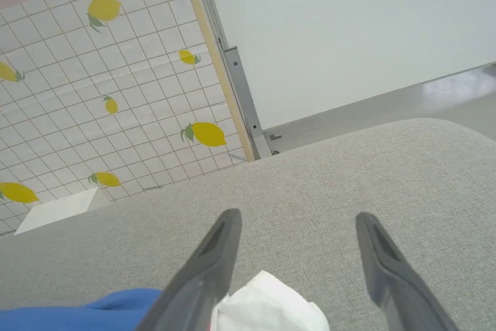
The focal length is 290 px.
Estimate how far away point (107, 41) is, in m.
0.655
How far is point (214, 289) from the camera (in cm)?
8.0
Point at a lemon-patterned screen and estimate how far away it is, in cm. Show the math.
Position in the image: (59, 116)
Opposite edges: (15, 4), (73, 193)
Size in the image = √((73 - 15)² + (193 - 4)²) = 198 px
Real size ≈ 49.2 cm
Distance = focal length × real size / size in the image = 290 × 49.2 / 198 = 72.1 cm
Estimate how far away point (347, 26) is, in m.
0.911
